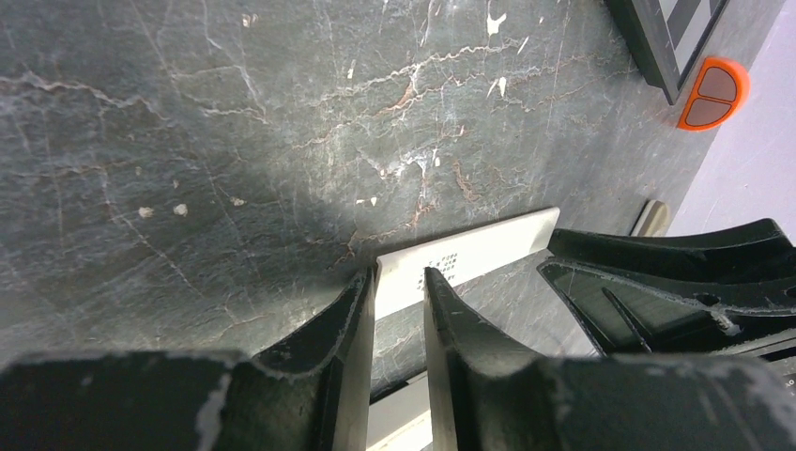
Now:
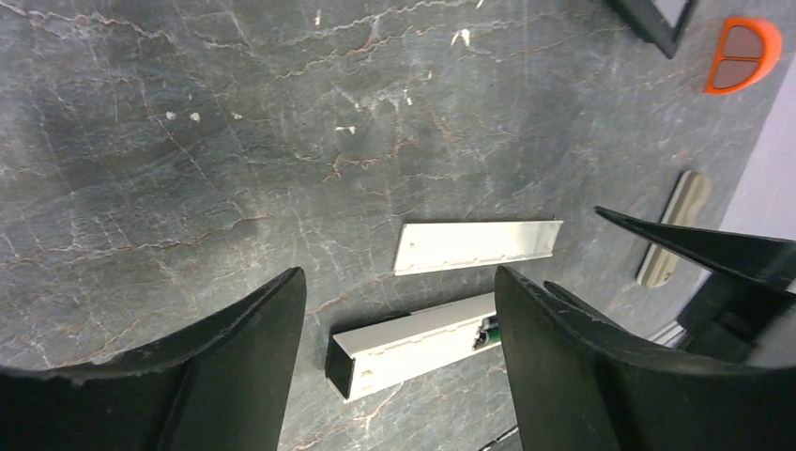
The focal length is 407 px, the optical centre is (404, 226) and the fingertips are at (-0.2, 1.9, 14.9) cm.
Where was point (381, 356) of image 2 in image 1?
[386, 447]
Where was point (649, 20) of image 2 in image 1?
[666, 68]
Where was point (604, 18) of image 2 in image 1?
[621, 61]
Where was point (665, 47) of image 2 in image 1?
[671, 93]
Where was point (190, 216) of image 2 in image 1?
[165, 335]
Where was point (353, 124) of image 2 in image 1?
[375, 194]
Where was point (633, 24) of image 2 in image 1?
[641, 66]
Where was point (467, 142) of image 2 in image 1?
[485, 198]
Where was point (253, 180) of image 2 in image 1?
[252, 277]
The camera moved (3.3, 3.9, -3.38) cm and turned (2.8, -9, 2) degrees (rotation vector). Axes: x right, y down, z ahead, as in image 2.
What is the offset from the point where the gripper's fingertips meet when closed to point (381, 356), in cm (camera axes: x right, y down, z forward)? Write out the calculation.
In image 1: (386, 447)
Lens distortion: small
Corrected for the turn = (386, 447) rotated by (-2.8, 9, -2) degrees = (459, 475)
Disparity in y = 475 - 356 = 119 px
Pixels from centre = 475 - 226 = 249 px
Depth = (focal length * move down - pixels from centre * move ahead) / disparity = (407 * 3.9 - 249 * (-3.38)) / 119 = (1587.3 - (-841.62)) / 119 = 2428.92 / 119 = 20.4 cm
Right of the camera = (x - centre x) * depth / focal length = (381 - 404) * 20.4 / 407 = -1.2 cm
Down from the camera = (y - centre y) * depth / focal length = (356 - 226) * 20.4 / 407 = 6.5 cm
Offset = (right, down, depth) - fingertips = (-1.2, 6.5, 20.4) - (-0.2, 1.9, 14.9) = (-1.0, 4.6, 5.5) cm
Would the fingertips close on that exact spot? no
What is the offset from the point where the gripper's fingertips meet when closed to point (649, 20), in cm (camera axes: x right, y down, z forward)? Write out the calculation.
In image 1: (666, 68)
Lens distortion: small
Corrected for the turn = (666, 68) rotated by (-2.8, 9, -2) degrees = (755, 61)
Disparity in x = 755 - 649 = 106 px
Pixels from centre = 755 - 404 = 351 px
Depth = (focal length * move right - pixels from centre * move ahead) / disparity = (407 * 3.3 - 351 * (-3.38)) / 106 = (1343.1 - (-1186.38)) / 106 = 2529.48 / 106 = 23.9 cm
Right of the camera: about 14.6 cm
Down from the camera: about -12.3 cm
Offset = (right, down, depth) - fingertips = (14.6, -12.3, 23.9) - (-0.2, 1.9, 14.9) = (14.8, -14.2, 9.0) cm
Would the fingertips close on that exact spot? no
